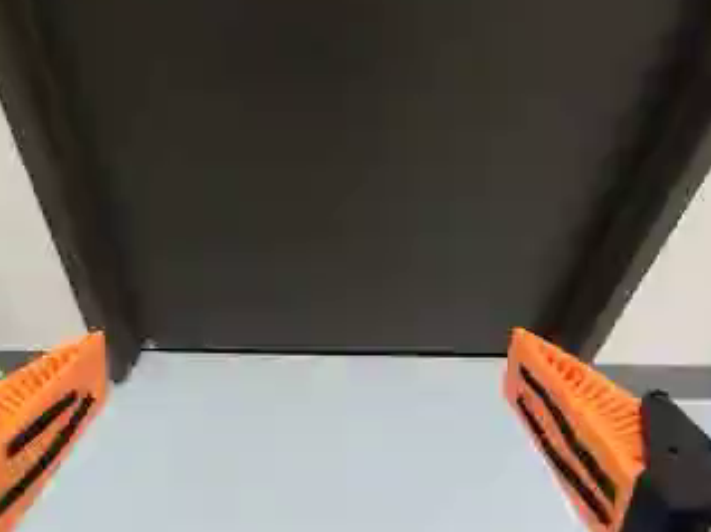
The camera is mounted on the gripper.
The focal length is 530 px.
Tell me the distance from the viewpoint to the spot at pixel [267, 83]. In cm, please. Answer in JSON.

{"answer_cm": 75.7}

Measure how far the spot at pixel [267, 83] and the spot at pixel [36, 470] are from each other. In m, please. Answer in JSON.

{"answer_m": 0.699}

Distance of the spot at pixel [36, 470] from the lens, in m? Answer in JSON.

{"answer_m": 0.139}

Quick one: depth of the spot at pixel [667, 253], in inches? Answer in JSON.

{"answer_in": 38.3}

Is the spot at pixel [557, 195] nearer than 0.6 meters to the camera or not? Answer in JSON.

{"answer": false}

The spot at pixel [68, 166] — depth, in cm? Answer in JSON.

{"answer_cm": 77.9}

